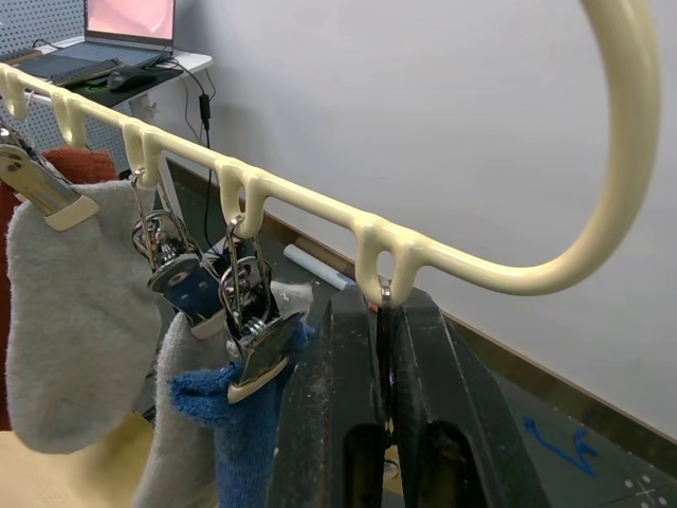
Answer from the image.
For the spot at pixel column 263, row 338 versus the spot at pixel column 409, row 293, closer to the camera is the spot at pixel column 409, row 293.
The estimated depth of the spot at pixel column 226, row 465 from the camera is 13 cm.
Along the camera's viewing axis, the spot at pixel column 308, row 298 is 12 cm out.
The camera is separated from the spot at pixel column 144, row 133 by 12 cm.
